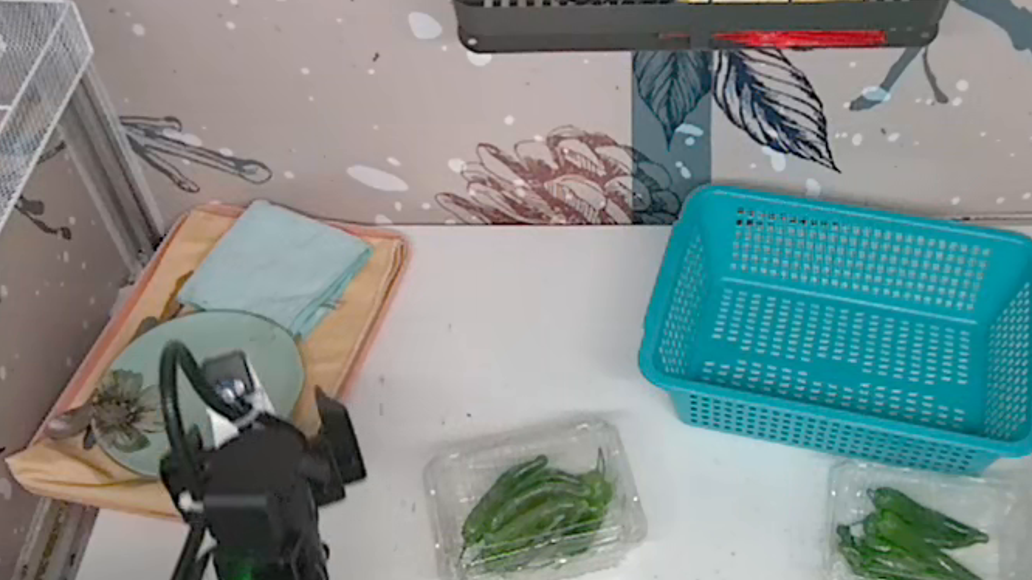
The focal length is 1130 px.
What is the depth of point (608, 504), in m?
1.003
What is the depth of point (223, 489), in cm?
69.3
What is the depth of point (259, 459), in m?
0.714
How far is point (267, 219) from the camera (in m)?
1.212
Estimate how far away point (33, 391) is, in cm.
108.0
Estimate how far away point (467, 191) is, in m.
1.231
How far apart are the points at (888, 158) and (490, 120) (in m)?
0.427
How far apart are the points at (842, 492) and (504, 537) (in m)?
0.290
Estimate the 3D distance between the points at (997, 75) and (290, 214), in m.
0.754
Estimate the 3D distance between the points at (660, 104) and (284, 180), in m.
0.416
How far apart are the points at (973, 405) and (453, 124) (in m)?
0.594
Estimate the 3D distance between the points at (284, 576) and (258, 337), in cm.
45.3
